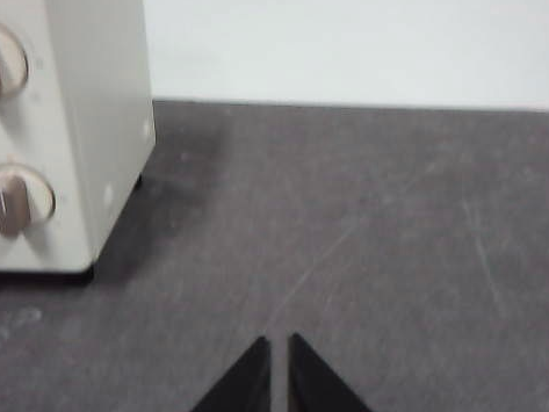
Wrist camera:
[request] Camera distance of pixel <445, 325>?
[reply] Around 12.9 inches.
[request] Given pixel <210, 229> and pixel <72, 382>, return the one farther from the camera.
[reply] Pixel <210, 229>.
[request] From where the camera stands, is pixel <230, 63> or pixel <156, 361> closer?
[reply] Pixel <156, 361>.
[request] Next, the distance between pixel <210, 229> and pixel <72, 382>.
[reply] Around 6.7 inches.
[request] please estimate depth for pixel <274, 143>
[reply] Around 23.1 inches.
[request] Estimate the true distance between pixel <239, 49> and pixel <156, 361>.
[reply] Around 19.3 inches.
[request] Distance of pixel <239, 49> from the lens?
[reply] Around 27.0 inches.
